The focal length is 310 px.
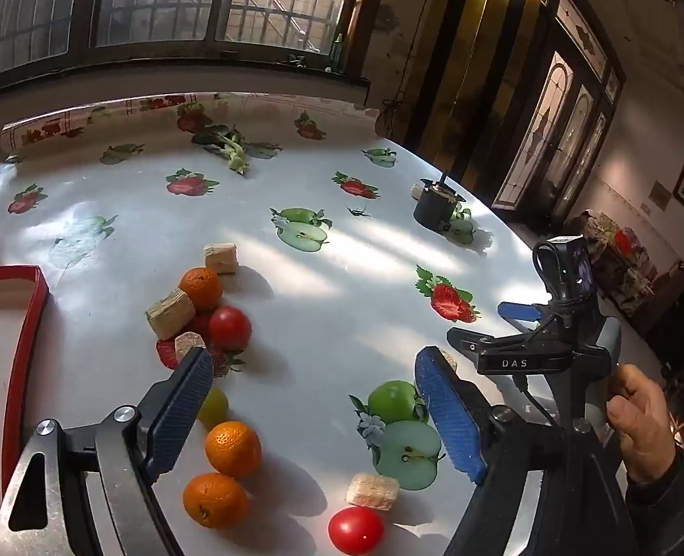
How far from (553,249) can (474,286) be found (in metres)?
0.179

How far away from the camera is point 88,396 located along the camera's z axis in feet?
0.504

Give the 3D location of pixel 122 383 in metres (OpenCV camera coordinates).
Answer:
(-0.158, 0.080, 0.173)

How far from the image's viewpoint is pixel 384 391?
0.747ft

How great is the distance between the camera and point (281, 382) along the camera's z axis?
215 millimetres

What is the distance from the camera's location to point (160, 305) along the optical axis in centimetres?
20.6

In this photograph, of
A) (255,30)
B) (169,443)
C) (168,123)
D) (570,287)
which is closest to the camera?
(169,443)

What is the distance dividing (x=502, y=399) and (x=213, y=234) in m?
0.353

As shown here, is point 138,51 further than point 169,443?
Yes

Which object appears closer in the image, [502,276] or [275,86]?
[502,276]

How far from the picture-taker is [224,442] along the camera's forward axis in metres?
0.138

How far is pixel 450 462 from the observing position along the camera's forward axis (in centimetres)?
18.8

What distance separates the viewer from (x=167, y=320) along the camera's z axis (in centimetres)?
20.6

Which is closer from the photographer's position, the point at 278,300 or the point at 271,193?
the point at 278,300

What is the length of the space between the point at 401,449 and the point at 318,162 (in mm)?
545

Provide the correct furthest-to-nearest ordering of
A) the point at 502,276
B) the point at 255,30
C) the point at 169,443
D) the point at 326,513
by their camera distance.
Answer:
the point at 255,30 → the point at 502,276 → the point at 326,513 → the point at 169,443

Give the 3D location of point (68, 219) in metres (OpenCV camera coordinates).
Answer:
(-0.372, -0.078, 0.291)

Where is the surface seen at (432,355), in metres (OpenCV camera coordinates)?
(0.034, 0.029, 0.109)

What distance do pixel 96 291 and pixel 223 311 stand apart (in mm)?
145

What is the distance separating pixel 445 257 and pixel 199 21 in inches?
64.58

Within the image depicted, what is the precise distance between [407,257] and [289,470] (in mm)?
288

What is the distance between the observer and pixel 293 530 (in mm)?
134

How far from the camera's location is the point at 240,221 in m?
0.367
